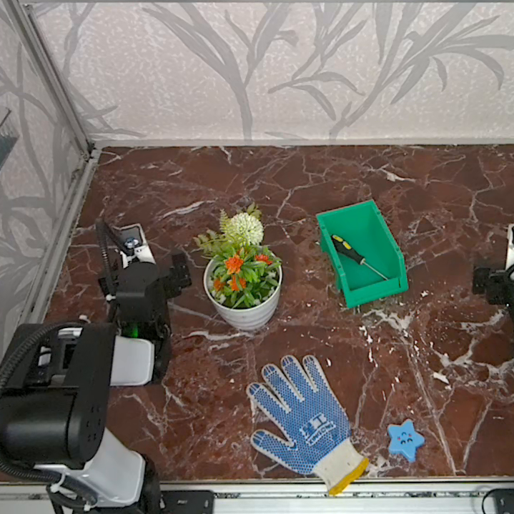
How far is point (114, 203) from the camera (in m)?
1.130
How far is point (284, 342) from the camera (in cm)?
92.8
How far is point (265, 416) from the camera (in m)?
0.845
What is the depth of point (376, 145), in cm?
124.6
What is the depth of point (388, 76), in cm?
114.9
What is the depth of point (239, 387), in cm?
87.9
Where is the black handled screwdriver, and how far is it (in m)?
(344, 246), 1.030 m
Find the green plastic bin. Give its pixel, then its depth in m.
(360, 248), 1.053 m
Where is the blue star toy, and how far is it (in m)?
(405, 439), 0.811 m
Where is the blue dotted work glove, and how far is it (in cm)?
(319, 443), 81.8 cm
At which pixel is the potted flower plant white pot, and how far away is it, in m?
(241, 278), 0.824 m
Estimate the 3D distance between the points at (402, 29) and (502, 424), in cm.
74.3
